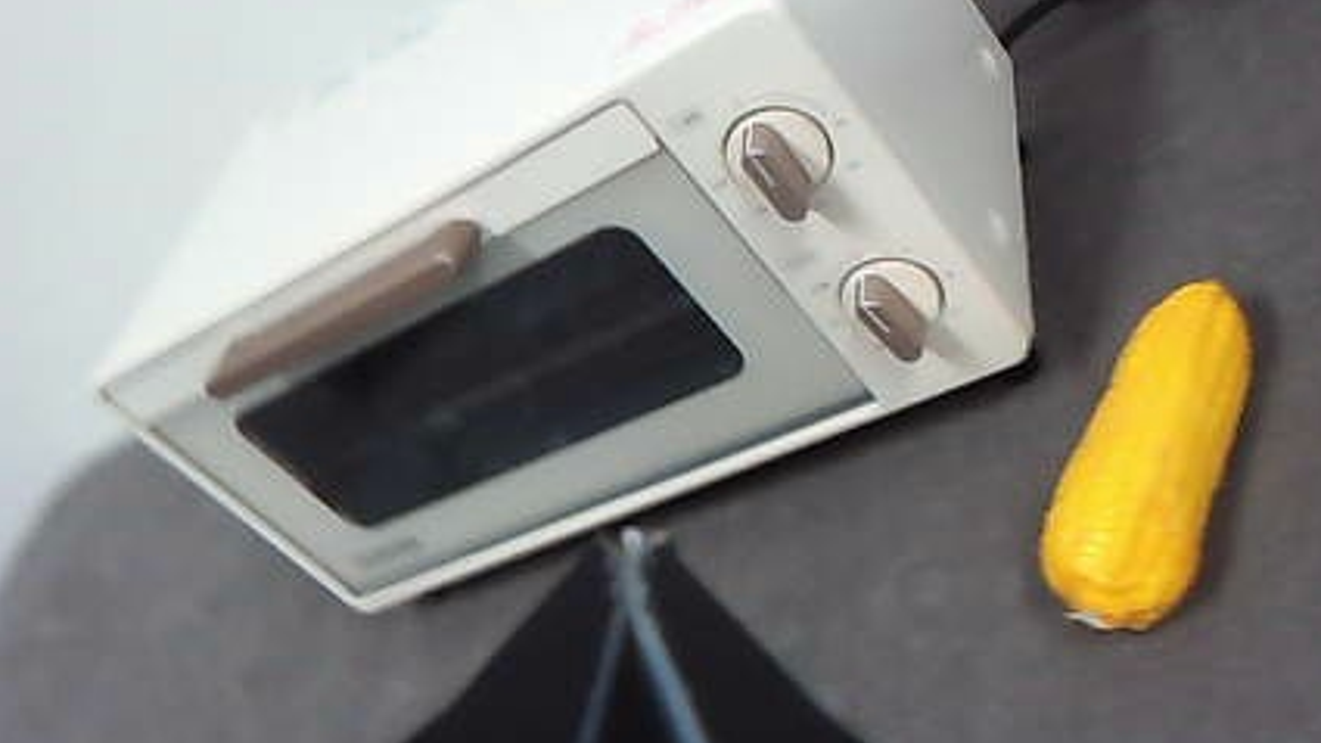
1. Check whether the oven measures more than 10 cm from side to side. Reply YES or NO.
YES
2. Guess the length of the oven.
40.9 cm
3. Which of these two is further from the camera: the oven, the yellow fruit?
The oven
